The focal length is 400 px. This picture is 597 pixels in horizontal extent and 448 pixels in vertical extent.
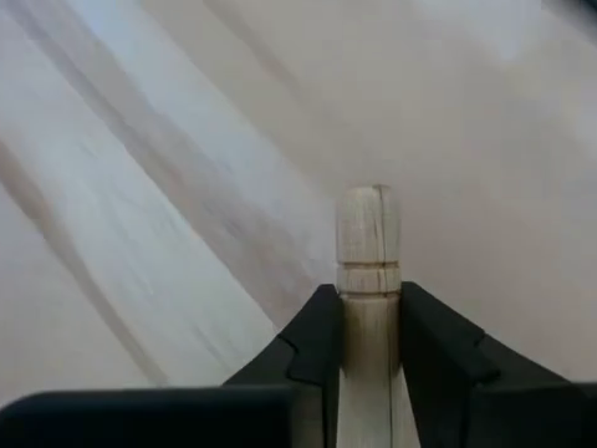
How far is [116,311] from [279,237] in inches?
2.56

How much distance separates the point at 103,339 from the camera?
0.148 m

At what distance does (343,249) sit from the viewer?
0.310 ft

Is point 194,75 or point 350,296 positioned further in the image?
point 194,75

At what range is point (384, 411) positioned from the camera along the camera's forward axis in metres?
0.089

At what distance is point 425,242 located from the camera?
0.144 meters

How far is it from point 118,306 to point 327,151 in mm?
97

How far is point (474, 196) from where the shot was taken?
0.147 m

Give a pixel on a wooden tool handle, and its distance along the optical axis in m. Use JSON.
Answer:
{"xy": [368, 230], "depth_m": 0.092}

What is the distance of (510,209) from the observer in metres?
0.144

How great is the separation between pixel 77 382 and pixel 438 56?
7.30 inches

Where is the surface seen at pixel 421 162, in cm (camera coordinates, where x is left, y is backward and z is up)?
(-4.7, -15.2, 2.4)

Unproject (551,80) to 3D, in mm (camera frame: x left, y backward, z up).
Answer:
(-102, -155, 58)

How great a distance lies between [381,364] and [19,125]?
0.177 metres

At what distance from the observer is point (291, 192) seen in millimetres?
155

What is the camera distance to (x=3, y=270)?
0.160m

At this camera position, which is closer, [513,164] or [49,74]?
[513,164]

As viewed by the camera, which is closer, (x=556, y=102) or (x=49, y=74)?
(x=556, y=102)
